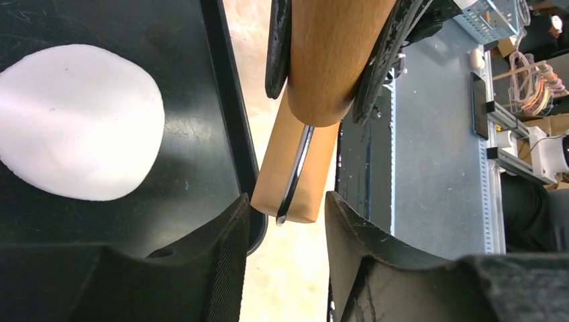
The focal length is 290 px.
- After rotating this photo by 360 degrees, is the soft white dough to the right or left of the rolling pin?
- Left.
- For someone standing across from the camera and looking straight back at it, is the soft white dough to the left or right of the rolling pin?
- Right.
